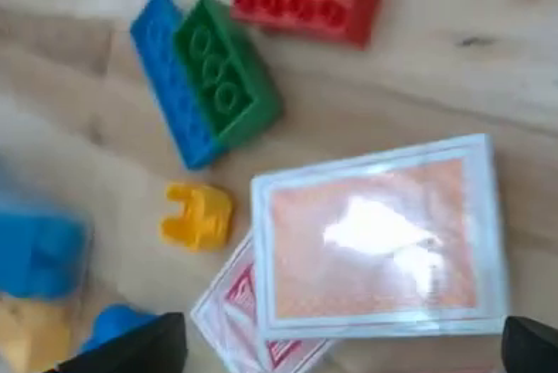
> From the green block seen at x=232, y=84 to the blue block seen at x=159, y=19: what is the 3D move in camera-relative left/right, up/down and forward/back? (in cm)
left: 4.6, then up: 5.0, then forward: 3.9
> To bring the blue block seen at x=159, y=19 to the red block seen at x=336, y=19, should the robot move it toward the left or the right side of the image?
right
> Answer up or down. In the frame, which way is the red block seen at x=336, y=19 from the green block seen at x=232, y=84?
up
